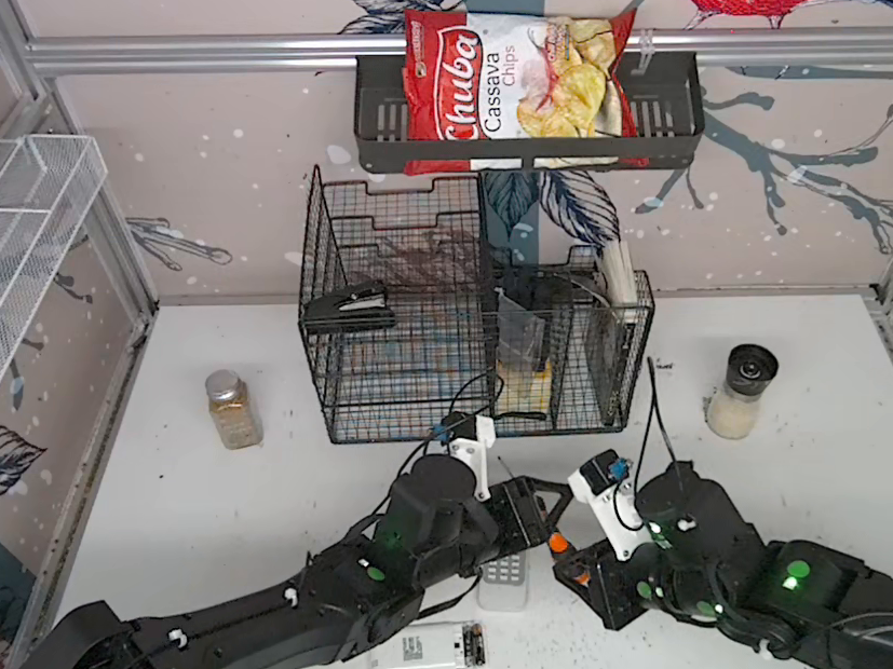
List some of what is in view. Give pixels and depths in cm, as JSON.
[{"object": "black stapler in basket", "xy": [367, 310], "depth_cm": 90.9}, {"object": "red cassava chips bag", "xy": [469, 77], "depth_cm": 87.9}, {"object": "black lid shaker jar", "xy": [732, 412], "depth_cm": 102.9}, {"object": "brown spice jar", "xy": [237, 422], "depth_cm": 101.8}]
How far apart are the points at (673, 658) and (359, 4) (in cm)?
84.1
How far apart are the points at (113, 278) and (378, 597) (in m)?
0.814
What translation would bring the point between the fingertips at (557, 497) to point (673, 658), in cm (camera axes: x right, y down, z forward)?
13.5, 19.0, 5.9
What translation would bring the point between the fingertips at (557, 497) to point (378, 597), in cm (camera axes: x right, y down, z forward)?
-16.2, 4.6, -19.5
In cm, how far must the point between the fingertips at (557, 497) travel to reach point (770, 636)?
29.7
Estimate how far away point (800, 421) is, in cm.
108.9
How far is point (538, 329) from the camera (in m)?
0.988
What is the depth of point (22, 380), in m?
0.968
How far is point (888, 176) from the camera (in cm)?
110.8
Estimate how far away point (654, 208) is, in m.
1.166
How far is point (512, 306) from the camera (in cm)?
98.8
